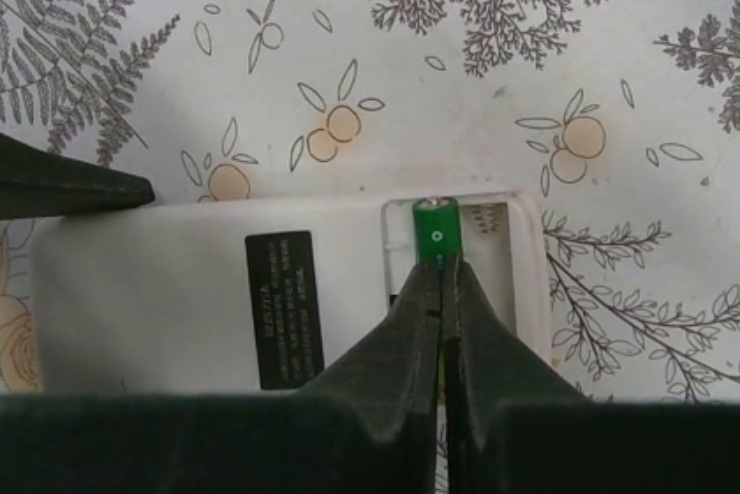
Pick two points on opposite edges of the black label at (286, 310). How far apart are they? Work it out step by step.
Actual span ≈ 1.6 cm
Endpoints: (254, 314), (317, 307)
Span in pixels = √((317 - 254)² + (314 - 307)²) = 63 px
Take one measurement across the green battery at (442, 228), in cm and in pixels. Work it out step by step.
Actual span ≈ 1.0 cm
Endpoints: (416, 231), (460, 226)
Span in pixels = √((460 - 416)² + (231 - 226)²) = 44 px
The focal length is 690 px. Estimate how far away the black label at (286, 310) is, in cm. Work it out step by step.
Distance from the camera = focal length × actual span / span in pixels = 690 × 1.6 / 63 = 17.5 cm
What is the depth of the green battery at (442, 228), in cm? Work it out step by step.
Distance from the camera = focal length × actual span / span in pixels = 690 × 1.0 / 44 = 15.7 cm
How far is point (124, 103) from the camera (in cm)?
19.5
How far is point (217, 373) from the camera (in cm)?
17.1
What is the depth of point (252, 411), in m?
0.03
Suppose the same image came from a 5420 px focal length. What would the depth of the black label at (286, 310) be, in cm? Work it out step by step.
Distance from the camera = focal length × actual span / span in pixels = 5420 × 1.6 / 63 = 137.7 cm
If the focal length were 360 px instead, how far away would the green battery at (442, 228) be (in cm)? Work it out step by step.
Distance from the camera = focal length × actual span / span in pixels = 360 × 1.0 / 44 = 8.2 cm
